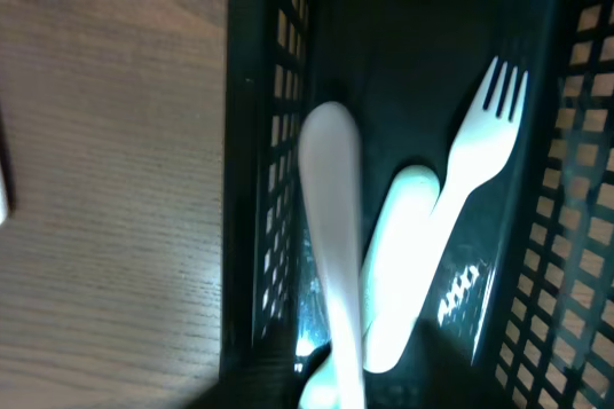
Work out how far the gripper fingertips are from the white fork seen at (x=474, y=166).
It measures 10.0 centimetres.
